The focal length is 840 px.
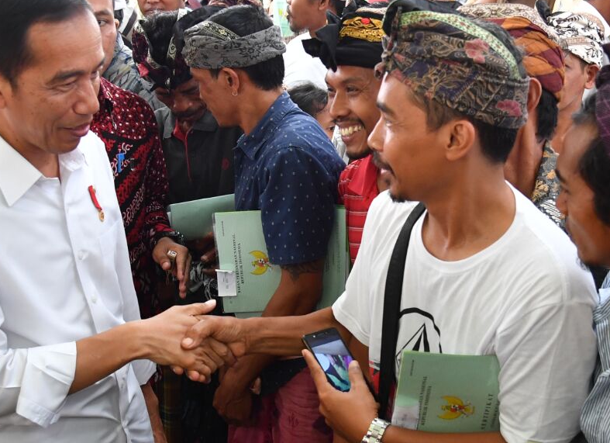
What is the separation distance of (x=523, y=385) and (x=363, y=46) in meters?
1.18

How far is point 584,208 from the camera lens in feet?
5.03

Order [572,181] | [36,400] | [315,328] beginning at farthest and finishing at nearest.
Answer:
1. [315,328]
2. [36,400]
3. [572,181]

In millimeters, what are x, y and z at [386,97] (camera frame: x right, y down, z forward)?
(170, -259, 1763)

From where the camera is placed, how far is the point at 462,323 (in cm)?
173

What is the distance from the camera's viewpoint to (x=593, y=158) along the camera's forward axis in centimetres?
150

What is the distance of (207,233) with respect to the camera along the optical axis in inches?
116

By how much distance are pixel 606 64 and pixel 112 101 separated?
1.89 m

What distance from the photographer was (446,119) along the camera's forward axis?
1687mm

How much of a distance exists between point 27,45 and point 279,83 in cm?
100

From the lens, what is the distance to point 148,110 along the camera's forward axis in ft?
10.2

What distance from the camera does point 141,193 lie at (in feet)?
10.0

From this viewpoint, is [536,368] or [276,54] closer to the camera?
[536,368]

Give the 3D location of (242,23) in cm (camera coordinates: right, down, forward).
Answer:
(-20, -62, 267)

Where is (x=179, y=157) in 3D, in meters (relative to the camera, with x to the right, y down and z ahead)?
(-0.50, -0.26, 3.40)

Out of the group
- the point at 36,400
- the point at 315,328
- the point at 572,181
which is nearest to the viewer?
the point at 572,181

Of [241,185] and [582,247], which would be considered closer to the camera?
[582,247]

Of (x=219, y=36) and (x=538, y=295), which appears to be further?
(x=219, y=36)

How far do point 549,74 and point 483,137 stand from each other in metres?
0.74

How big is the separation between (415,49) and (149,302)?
1.84m

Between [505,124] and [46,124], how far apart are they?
1.03 m

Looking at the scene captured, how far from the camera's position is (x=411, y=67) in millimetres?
1720

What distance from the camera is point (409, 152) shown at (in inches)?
67.8
